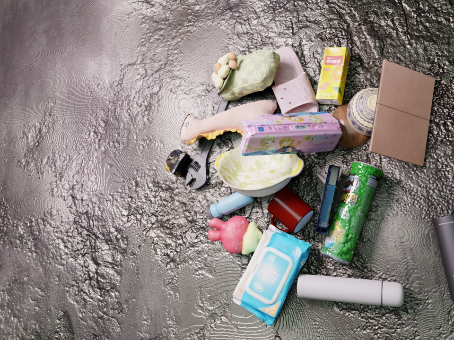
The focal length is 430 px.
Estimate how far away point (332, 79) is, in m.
1.03
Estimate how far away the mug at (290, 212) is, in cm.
101.8
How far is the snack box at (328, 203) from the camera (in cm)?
97.2
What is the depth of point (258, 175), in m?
1.00
